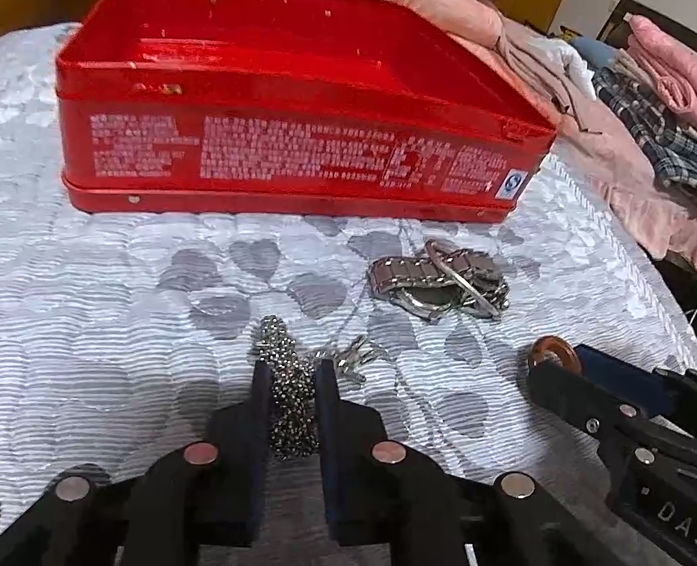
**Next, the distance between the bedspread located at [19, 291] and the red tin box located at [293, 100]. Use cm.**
12.6 cm.

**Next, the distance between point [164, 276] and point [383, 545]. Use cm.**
12.1 cm.

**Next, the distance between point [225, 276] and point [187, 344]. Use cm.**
3.5 cm.

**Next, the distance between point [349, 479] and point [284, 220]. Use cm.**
13.5 cm.

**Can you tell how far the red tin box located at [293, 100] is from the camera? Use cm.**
14.5 cm.

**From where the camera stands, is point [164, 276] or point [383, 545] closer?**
Point [383, 545].

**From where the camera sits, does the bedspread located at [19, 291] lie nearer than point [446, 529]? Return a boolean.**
False

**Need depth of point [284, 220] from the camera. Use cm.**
18.8 cm.

